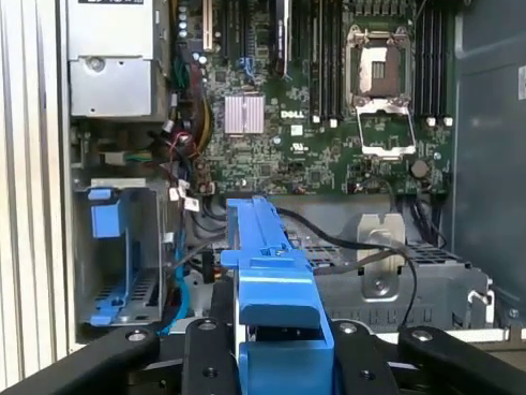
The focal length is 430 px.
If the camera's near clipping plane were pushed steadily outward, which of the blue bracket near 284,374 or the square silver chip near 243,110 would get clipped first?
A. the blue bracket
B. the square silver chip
A. the blue bracket
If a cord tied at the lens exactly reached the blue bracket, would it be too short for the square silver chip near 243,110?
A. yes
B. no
A. yes
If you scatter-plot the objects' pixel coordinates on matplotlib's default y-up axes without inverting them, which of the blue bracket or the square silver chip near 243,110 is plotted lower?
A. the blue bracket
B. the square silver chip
B. the square silver chip
